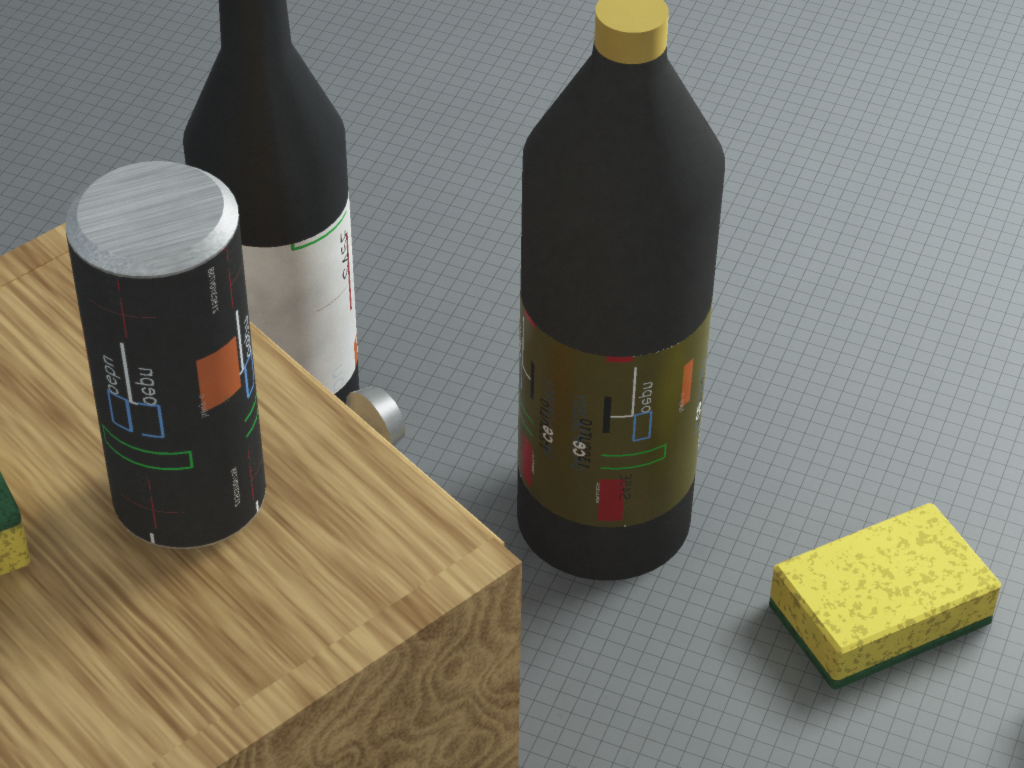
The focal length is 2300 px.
**Question:** What is the Euclidean distance between the can at (169, 351) and the point at (654, 471)?
**Answer:** Around 0.410 meters

**Question:** How far from the point at (405, 569) is the sponge at (883, 595)?
**Answer:** Around 0.375 meters

**Question:** How far apart, point to point, are the point at (609, 697) and the bottle at (615, 304)?
**Answer:** Around 0.200 meters

**Question:** what is distance between the point at (178, 411) and the point at (935, 610)
**Answer:** Around 0.474 meters

**Question:** What's the depth to the sponge at (883, 595)?
**Answer:** Around 1.086 meters

**Question:** If I'm looking through this camera, how far away is the can at (169, 351)?
**Answer:** Around 0.713 meters

**Question:** From this vantage point, how far off is the bottle at (615, 304)?
**Answer:** Around 0.998 meters

